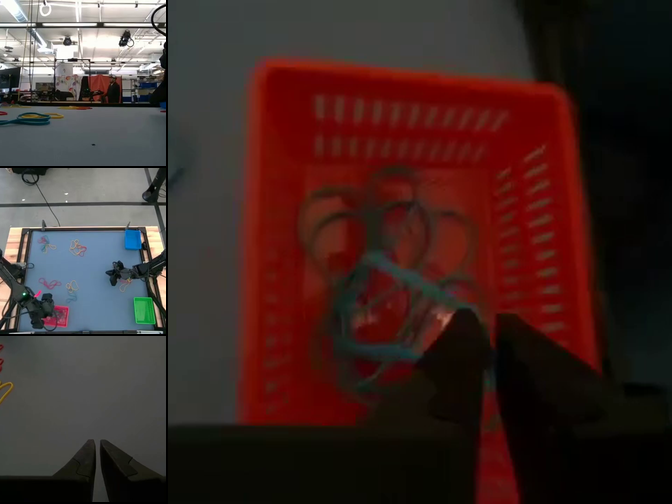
Measure how far the red basket at (419,238) is from the gripper's fingertips. -> 103 millimetres
